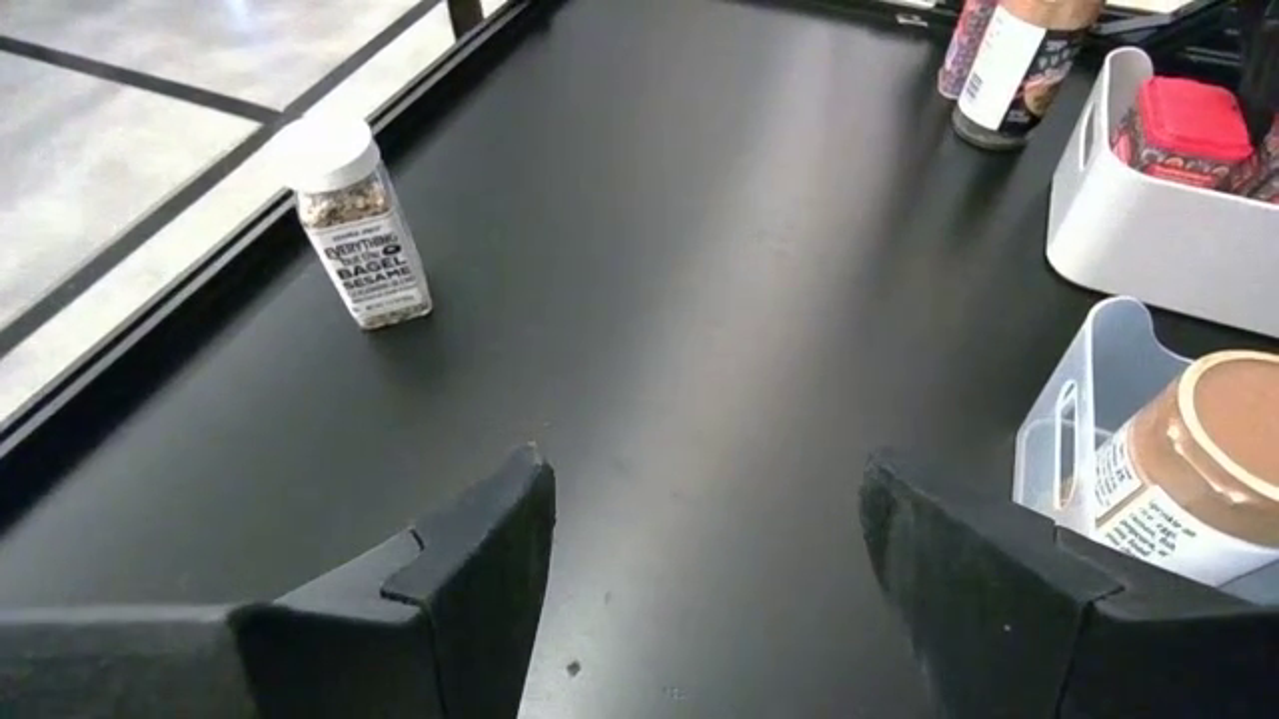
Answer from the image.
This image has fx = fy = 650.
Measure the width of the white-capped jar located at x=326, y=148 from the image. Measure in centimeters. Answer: Best guess: 4 cm.
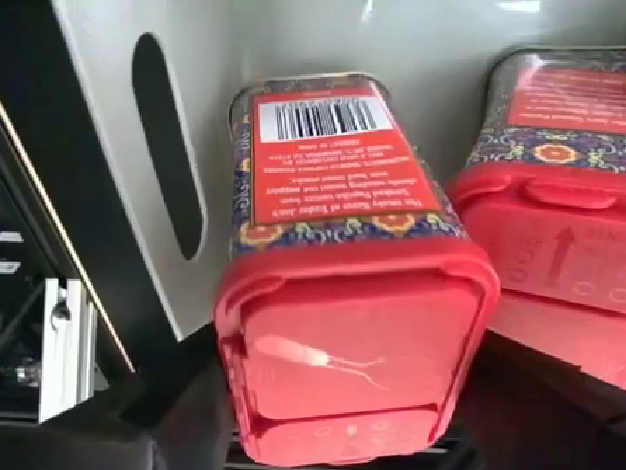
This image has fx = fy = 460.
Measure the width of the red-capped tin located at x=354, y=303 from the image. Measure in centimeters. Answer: Best guess: 4 cm.
